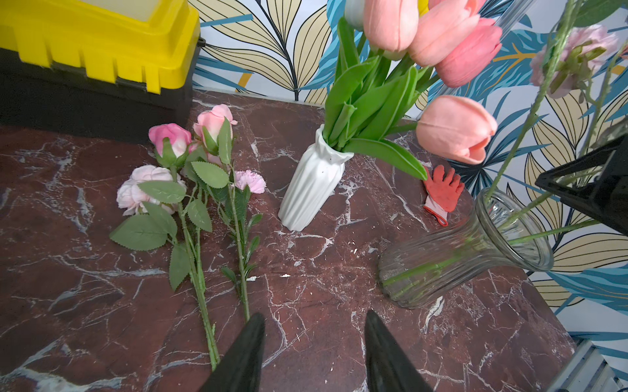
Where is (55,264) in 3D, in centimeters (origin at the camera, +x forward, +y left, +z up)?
(25.2, 29.7, -7.5)

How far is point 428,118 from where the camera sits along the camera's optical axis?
5.70 inches

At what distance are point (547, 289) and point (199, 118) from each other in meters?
0.912

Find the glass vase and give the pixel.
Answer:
[424,271]

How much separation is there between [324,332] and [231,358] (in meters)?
0.291

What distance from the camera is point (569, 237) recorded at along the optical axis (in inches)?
21.73

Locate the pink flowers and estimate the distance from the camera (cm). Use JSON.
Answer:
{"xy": [170, 139], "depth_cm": 29.9}

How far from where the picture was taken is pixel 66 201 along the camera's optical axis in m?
0.287

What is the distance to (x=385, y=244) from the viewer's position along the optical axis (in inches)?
17.80

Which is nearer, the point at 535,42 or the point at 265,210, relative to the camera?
the point at 265,210

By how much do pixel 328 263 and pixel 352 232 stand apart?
8.6 cm

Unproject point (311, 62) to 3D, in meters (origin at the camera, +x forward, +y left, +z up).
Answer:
(0.561, 0.006, 0.318)

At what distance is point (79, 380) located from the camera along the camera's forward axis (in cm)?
21.5

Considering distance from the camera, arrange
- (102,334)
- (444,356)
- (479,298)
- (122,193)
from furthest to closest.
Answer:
1. (479,298)
2. (444,356)
3. (122,193)
4. (102,334)

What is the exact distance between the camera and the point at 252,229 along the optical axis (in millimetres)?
362

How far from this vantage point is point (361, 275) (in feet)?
1.285

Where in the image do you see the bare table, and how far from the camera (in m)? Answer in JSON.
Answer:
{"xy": [67, 306], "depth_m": 0.238}

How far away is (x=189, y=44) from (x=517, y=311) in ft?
2.602

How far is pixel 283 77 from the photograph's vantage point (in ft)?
1.868
